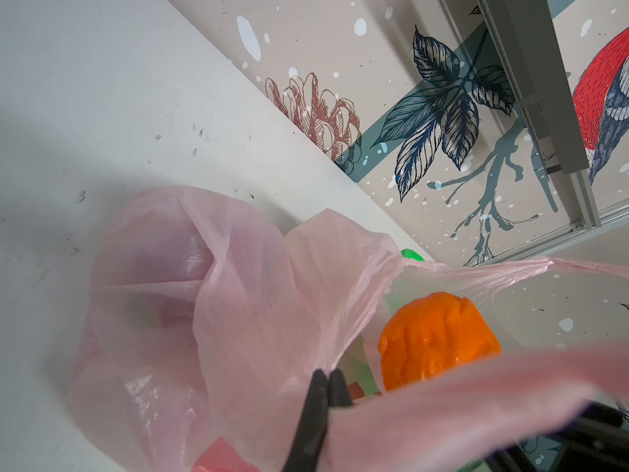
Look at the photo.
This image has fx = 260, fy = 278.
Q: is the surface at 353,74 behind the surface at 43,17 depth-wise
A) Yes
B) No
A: A
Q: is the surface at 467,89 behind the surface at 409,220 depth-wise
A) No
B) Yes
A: A
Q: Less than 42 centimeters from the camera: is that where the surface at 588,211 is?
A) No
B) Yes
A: A
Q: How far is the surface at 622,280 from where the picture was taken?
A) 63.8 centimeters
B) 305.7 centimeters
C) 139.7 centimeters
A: A
